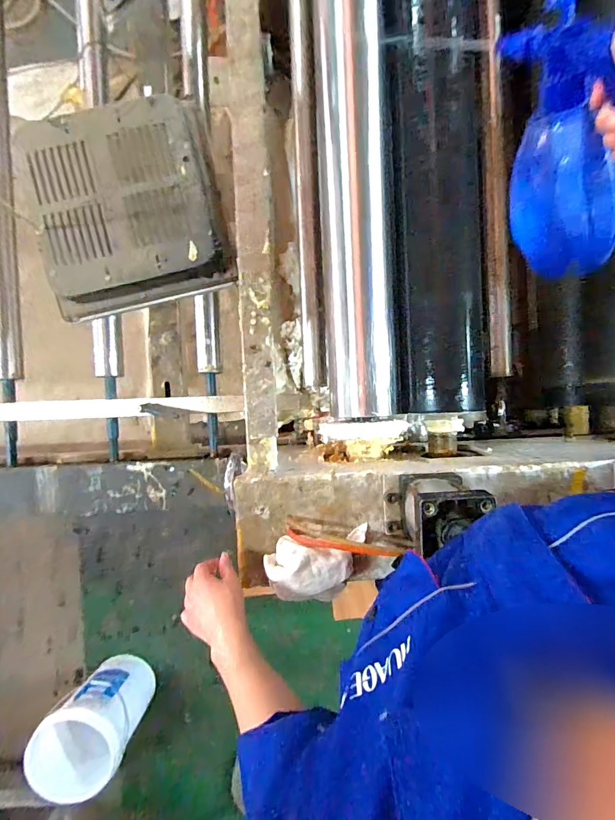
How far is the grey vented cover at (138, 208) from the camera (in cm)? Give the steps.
Endpoints: (103, 105), (147, 307)
True size ≈ 32.9 cm
Apparent size = √((147 - 103)² + (307 - 105)²) = 207 px
Focal length ≈ 390 px
Depth = focal length × true size / apparent size = 390 × 32.9 / 207 = 62.0 cm
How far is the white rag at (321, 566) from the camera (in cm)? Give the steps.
Endpoints: (263, 557), (364, 541)
True size ≈ 15.8 cm
Apparent size = √((364 - 263)² + (557 - 541)²) = 102 px
Depth = focal length × true size / apparent size = 390 × 15.8 / 102 = 60.4 cm
